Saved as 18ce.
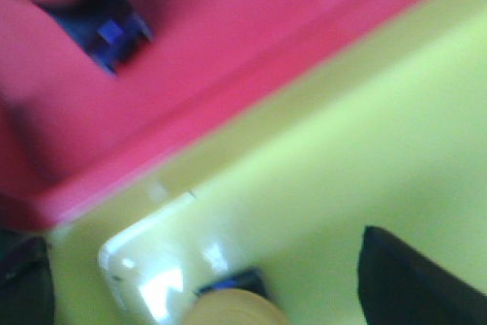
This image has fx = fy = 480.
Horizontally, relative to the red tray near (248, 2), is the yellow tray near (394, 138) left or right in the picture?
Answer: right
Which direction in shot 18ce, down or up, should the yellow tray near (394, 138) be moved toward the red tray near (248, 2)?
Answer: up
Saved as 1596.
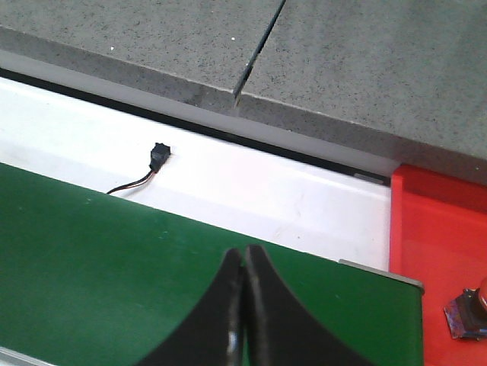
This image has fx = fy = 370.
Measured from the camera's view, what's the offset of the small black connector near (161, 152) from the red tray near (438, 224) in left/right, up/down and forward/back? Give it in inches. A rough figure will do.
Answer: left by 14, up by 4 and forward by 1
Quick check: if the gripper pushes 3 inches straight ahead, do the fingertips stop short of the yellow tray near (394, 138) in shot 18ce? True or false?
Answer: True
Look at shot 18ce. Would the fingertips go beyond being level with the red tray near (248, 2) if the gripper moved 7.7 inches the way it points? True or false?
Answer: True
